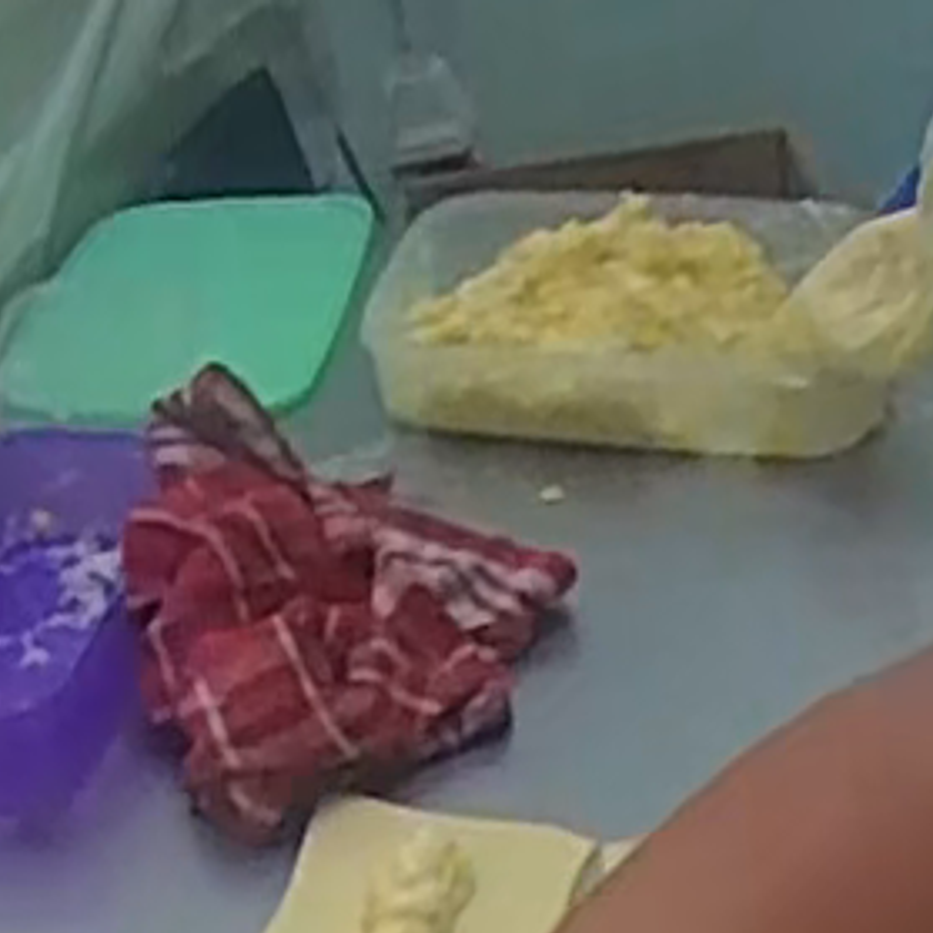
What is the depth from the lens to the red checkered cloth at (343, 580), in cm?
84.3
